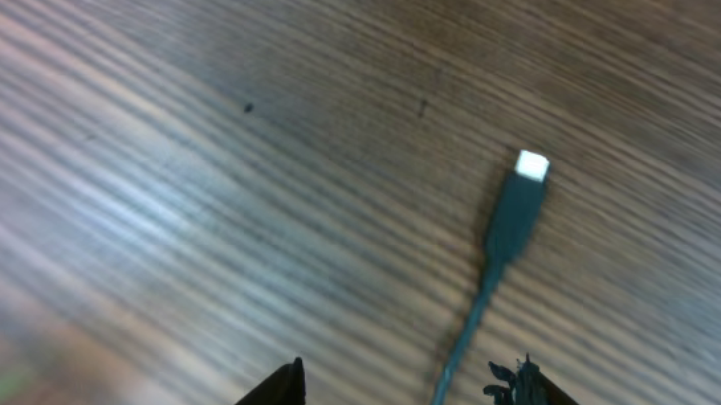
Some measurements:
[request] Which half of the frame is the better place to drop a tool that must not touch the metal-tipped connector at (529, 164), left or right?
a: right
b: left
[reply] b
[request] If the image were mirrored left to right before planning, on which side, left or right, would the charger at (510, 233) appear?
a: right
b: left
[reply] b
